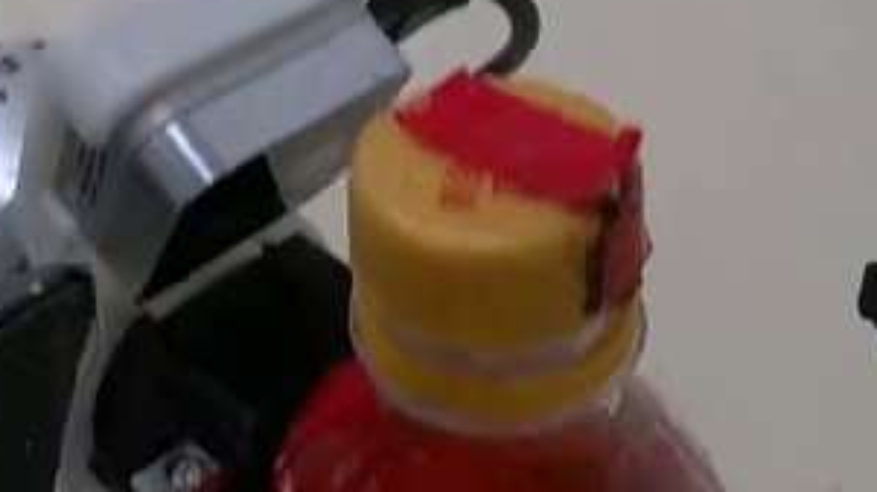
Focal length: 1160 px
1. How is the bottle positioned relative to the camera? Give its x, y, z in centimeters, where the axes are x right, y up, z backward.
(1.3, -3.2, -12.3)
